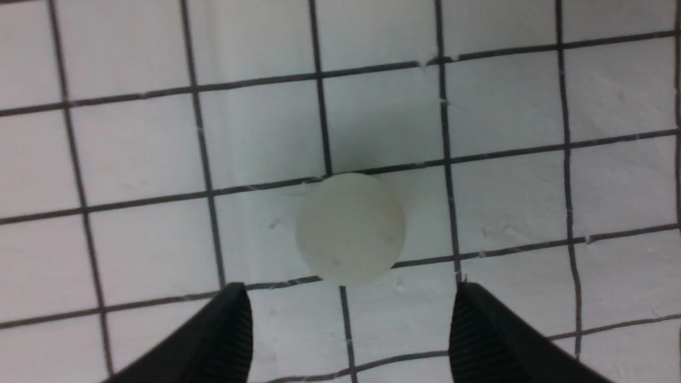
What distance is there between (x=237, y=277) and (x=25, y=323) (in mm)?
84

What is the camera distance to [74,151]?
0.18 m

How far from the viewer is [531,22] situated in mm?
189

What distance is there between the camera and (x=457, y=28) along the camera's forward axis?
188 millimetres

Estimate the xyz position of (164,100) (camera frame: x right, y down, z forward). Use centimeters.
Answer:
(-6.9, -3.7, 18.5)

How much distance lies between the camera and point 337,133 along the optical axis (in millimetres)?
189

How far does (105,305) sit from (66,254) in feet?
0.08

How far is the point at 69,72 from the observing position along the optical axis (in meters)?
0.18

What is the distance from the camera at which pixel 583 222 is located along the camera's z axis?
0.654ft

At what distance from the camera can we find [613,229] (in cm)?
20.1

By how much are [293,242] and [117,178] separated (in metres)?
0.07

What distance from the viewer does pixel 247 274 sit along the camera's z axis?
0.19m

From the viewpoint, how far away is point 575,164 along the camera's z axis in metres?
0.20

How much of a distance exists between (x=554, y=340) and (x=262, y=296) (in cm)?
12.4

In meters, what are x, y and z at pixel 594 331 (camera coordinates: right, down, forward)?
(0.107, 0.057, 0.205)

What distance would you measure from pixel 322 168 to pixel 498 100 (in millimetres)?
75

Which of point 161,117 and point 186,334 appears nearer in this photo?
point 186,334

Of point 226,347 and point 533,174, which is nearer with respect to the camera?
point 226,347

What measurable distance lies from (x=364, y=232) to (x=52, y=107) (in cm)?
12.7

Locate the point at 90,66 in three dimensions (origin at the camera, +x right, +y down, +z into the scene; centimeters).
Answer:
(-9.5, -5.0, 18.2)

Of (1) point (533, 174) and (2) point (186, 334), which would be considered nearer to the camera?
(2) point (186, 334)
